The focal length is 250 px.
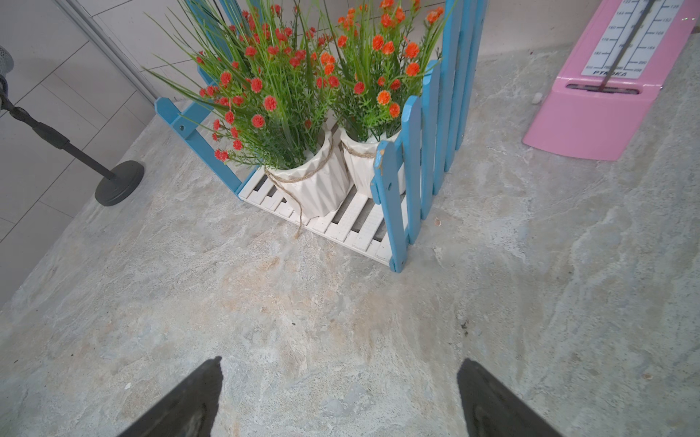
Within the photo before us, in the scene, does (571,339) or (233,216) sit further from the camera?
(233,216)

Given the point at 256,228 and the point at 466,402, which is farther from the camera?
the point at 256,228

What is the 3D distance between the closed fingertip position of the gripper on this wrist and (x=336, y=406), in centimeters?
18.9

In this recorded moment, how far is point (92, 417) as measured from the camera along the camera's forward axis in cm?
31.8

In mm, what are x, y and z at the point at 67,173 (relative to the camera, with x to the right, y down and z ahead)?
(-693, -131, 620)

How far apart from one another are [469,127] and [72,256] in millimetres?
782

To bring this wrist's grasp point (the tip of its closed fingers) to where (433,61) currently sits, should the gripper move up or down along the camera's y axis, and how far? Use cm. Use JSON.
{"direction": "up", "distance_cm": 16.0}

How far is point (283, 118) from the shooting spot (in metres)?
0.21

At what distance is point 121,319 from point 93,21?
69.7 cm

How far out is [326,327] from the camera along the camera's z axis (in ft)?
0.93

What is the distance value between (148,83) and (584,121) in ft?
3.22

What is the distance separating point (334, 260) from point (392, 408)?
0.16m

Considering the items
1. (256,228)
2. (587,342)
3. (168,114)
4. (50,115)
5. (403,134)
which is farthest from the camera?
(50,115)

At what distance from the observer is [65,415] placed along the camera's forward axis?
1.088 feet

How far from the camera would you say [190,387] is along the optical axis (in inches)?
3.00

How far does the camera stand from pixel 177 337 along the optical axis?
1.109 feet

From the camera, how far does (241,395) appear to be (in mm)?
277

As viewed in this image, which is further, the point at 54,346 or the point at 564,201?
the point at 54,346

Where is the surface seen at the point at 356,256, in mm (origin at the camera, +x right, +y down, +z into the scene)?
(20, 33, 314)

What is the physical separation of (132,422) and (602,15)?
2.089 ft

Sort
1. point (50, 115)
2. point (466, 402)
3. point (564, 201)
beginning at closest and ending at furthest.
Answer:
point (466, 402), point (564, 201), point (50, 115)

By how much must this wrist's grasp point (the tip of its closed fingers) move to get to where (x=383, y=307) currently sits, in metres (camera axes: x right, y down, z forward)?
(0.047, 0.032, 0.181)

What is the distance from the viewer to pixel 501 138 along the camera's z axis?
0.33 meters

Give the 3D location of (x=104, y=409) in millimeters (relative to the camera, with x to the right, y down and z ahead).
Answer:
(-310, 221, 319)

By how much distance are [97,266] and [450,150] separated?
641 mm

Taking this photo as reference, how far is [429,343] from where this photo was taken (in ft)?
0.81

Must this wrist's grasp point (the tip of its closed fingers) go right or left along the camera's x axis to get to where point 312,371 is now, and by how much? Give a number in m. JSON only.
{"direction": "left", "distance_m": 0.031}
